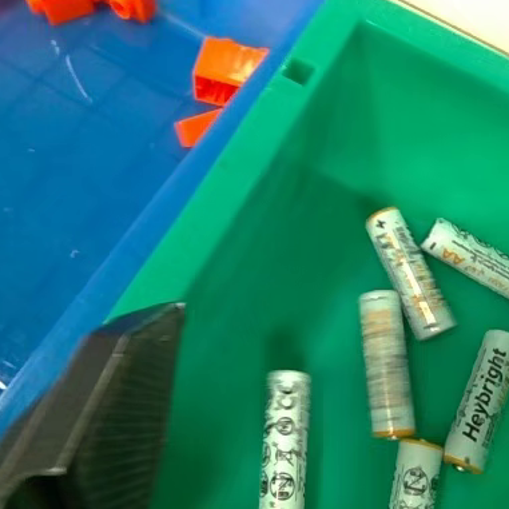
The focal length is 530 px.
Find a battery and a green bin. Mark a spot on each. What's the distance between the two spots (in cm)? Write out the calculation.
Battery: at (474, 425), depth ~ 17.3 cm
Green bin: at (389, 108), depth ~ 15.9 cm
Gap in the image plane ~ 10.5 cm
Depth gap = 17.3 - 15.9 = 1.4 cm
Distance = sqrt(gap in the image plane**2 + depth gap**2) = sqrt(10.5**2 + 1.4**2) = 10.6 cm
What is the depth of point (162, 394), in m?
0.085
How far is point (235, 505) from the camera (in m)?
0.169
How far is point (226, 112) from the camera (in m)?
0.136
